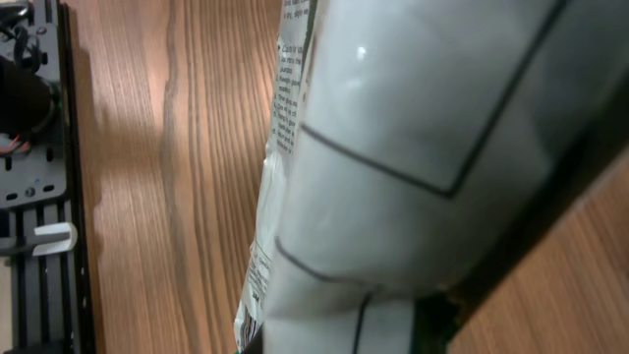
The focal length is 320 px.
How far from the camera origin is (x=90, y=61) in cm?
36.7

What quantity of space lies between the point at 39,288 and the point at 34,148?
136 millimetres

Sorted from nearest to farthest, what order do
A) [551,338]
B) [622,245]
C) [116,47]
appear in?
[551,338] < [622,245] < [116,47]

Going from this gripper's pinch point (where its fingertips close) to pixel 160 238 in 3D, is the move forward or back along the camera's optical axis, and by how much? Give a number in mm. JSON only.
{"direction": "forward", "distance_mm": 225}

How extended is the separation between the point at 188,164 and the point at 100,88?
0.462 ft

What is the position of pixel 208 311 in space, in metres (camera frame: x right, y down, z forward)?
(-0.098, 0.129, 0.303)

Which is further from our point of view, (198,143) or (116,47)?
(116,47)

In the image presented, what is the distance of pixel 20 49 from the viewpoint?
13.25 inches

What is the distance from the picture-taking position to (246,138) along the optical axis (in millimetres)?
345

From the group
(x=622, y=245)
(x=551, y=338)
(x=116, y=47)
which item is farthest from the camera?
(x=116, y=47)

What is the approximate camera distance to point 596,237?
31.9 cm

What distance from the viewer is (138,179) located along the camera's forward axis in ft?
1.097

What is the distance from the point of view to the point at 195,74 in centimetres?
36.3

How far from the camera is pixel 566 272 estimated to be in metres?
0.311

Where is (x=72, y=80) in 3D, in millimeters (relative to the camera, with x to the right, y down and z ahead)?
(-271, -109, 358)

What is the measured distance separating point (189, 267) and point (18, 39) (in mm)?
309

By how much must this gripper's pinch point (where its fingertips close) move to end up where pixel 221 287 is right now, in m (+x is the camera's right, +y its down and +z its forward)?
(-0.087, 0.073, 0.213)

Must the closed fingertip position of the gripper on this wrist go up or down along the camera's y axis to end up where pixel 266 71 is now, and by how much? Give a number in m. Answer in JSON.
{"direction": "up", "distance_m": 0.154}

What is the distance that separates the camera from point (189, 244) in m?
0.318

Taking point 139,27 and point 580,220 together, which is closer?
point 580,220

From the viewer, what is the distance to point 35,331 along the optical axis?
285mm

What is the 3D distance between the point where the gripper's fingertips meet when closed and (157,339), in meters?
0.276

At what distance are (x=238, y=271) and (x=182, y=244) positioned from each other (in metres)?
0.063

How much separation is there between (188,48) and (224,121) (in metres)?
0.104

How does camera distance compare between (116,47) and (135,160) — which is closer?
(135,160)

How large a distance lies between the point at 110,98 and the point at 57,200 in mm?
122

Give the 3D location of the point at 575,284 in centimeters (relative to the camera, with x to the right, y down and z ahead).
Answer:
(25.8, 10.6, 30.8)
